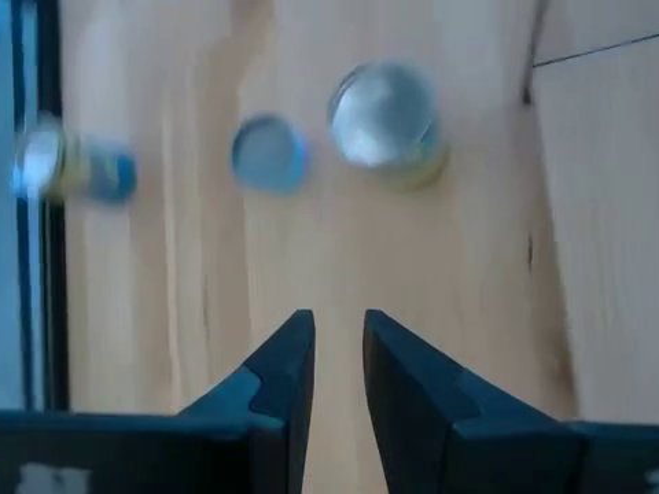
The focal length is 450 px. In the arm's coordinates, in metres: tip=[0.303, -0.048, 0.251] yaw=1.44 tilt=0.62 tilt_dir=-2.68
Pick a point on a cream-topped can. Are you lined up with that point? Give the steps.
Cream-topped can: at (386, 117)
Spot straight below the gripper: (434, 323)
Error right in the image ≈ -0.013 m
Error up in the image ≈ 0.127 m
Image right, in the arm's axes = (cos(yaw), sin(yaw)) = (cos(1.44), sin(1.44)) = (0.130, 0.991)
Image up, in the arm's axes = (-sin(yaw), cos(yaw)) = (-0.991, 0.130)
Move = error right × image right + error up × image up = -0.013 × (0.130, 0.991) + 0.127 × (-0.991, 0.130) = (-0.128, 0.004) m
Goal = tip + move = (0.303, -0.048) + (-0.128, 0.004) = (0.175, -0.044) m
Length of the move = √((-0.128)² + 0.004²) = 0.128 m
Lined up (within 0.02 m)? 0.128 ≥ 0.02, so no
